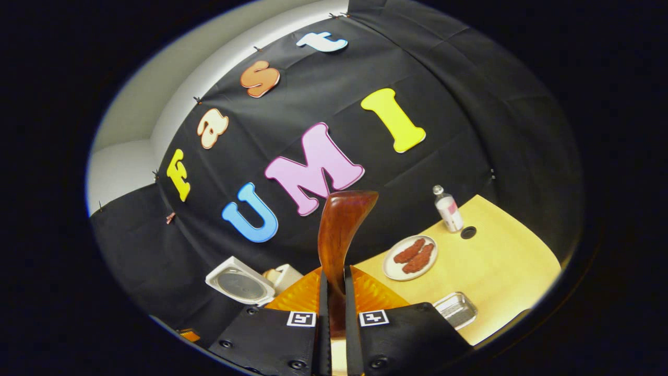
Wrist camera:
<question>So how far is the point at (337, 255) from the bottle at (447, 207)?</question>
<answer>42.9 centimeters.</answer>
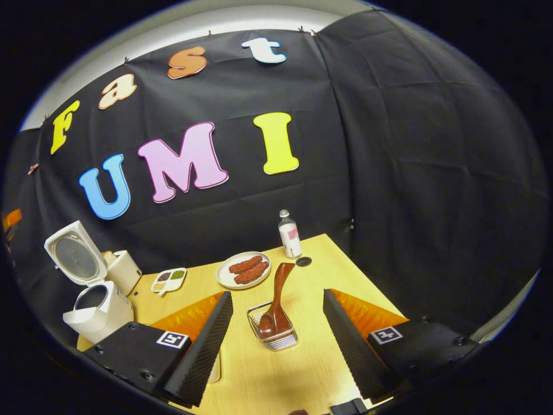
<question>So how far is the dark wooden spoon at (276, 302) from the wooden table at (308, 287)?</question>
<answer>18.6 centimeters.</answer>
